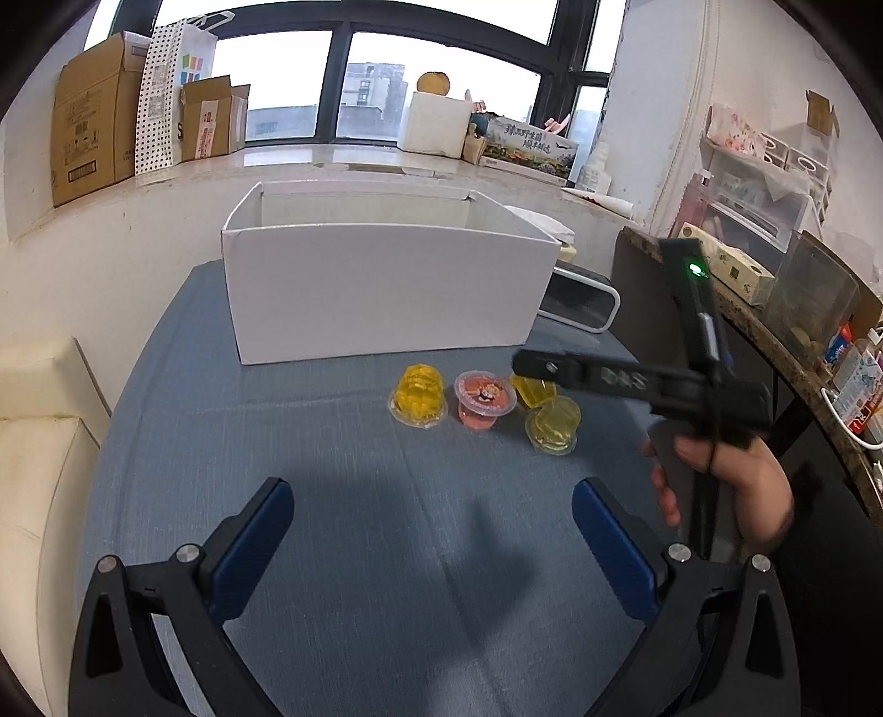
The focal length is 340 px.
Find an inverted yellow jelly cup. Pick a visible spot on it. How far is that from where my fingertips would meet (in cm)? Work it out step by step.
Where the fingertips would meet: pixel (434, 470), depth: about 13.1 cm
Inverted yellow jelly cup: pixel (418, 396), depth: about 24.3 cm
Ahead = object depth - fingertip depth = 24.3 - 13.1 = 11.2 cm
Right of the fingertips: about -1.2 cm
Down from the fingertips: about -2.4 cm
Total distance = sqrt(ahead^2 + right^2 + down^2) = sqrt(11.2^2 + (-1.2)^2 + (-2.4)^2) = 11.5 cm
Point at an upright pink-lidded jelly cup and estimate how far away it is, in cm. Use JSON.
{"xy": [484, 400], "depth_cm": 23.9}
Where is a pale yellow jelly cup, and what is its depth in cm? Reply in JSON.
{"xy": [553, 425], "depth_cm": 25.1}
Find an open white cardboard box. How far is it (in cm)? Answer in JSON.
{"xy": [381, 293], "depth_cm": 25.8}
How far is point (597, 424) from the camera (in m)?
0.286
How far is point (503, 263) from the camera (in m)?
0.274
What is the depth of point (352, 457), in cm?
21.7
